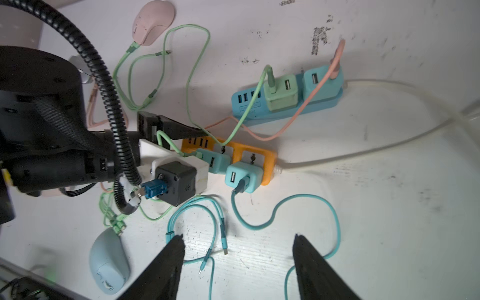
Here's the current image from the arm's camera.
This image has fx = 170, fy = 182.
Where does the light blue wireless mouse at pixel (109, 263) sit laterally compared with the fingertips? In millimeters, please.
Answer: Roughly 242 mm to the left for the light blue wireless mouse at pixel (109, 263).
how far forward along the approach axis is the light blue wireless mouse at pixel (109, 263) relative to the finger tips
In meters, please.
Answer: Still 0.125 m.
